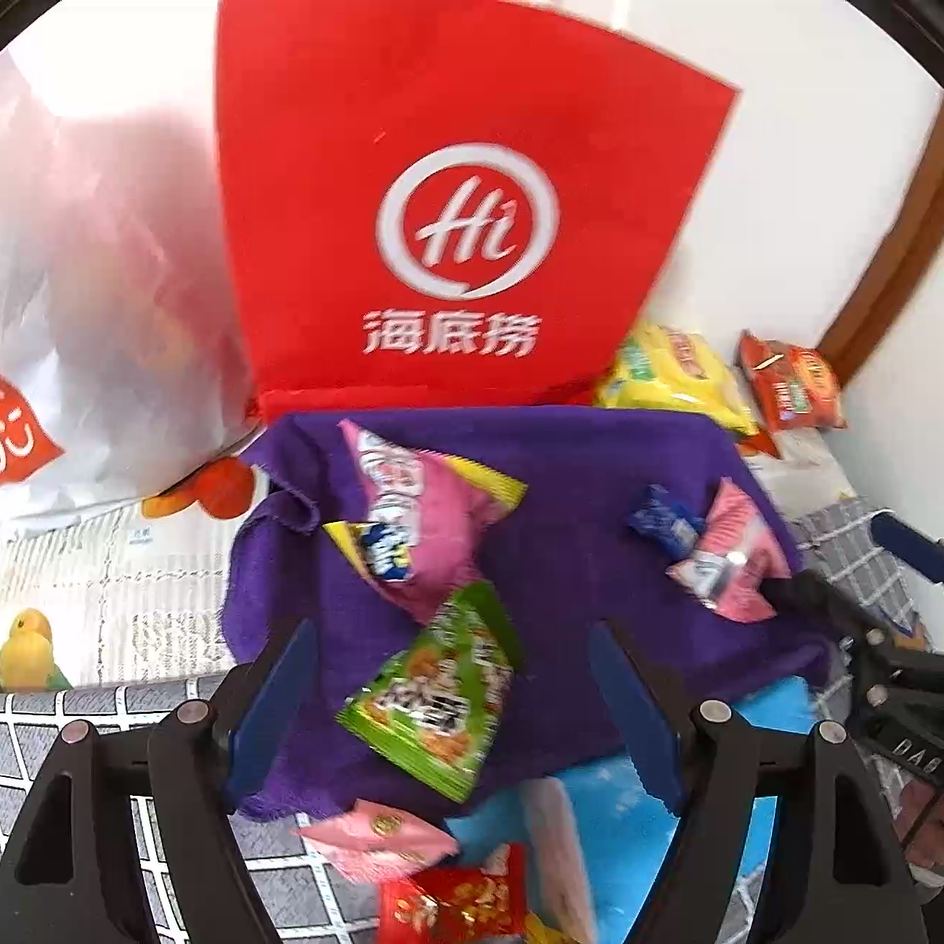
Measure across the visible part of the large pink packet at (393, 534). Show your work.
Actual size ≈ 6.7 cm
Endpoints: (369, 583), (434, 452)
Apparent size = √((434 − 369)² + (583 − 452)²) = 146 px
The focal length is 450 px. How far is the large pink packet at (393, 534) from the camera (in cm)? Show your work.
Depth = focal length × actual size ÷ apparent size = 450 × 6.7 ÷ 146 = 20.7 cm
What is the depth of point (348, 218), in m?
0.164
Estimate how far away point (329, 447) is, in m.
0.262
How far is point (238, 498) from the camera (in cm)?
25.6
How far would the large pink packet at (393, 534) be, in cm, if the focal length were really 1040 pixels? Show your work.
Depth = focal length × actual size ÷ apparent size = 1040 × 6.7 ÷ 146 = 47.7 cm
